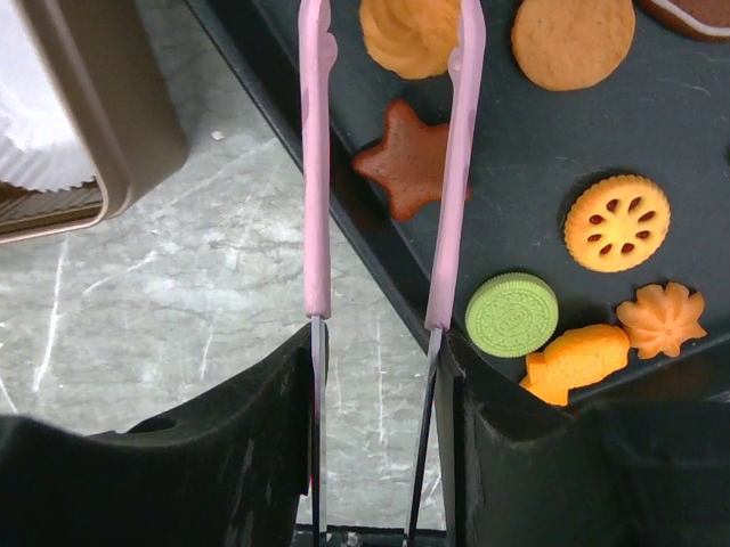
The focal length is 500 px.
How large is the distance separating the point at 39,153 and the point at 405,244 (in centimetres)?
15.2

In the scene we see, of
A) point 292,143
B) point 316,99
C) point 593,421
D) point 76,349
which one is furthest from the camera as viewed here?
point 76,349

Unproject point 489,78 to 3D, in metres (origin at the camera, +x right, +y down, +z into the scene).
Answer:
(0.049, -0.077, 0.191)

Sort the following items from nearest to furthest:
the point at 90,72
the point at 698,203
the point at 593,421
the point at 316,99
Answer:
the point at 593,421, the point at 316,99, the point at 90,72, the point at 698,203

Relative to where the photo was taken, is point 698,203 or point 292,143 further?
point 698,203

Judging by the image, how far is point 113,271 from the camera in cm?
24.4

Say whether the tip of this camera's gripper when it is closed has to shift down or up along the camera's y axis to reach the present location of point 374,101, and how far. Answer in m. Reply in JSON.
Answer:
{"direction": "up", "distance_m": 0.087}

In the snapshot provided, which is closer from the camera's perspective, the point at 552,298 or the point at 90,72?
the point at 90,72

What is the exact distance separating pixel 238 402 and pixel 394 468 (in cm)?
23.5

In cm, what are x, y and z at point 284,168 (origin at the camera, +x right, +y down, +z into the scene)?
(-3.4, -4.5, 21.4)

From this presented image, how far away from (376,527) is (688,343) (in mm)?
222

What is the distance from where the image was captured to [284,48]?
0.191m

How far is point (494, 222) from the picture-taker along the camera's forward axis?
0.219 metres

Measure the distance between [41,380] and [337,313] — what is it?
6.63 inches

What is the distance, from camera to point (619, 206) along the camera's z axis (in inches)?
7.97

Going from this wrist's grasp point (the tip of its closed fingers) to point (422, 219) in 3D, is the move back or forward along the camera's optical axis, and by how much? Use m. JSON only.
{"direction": "forward", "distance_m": 0.071}

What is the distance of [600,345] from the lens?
22.5 cm

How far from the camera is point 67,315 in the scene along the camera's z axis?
257 mm

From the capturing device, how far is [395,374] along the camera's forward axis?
0.264 metres

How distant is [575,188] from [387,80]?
93 millimetres

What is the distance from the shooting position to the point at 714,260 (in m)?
0.222

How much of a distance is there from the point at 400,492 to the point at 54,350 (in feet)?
0.698

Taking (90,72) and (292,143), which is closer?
(90,72)

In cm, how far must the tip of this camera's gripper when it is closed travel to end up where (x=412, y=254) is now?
8.4

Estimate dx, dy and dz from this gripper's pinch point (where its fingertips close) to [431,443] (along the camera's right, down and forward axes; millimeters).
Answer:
(34, 82, 139)

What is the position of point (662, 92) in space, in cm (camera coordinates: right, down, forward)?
(11.9, -7.2, 18.8)

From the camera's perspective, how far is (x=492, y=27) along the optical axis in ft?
0.598
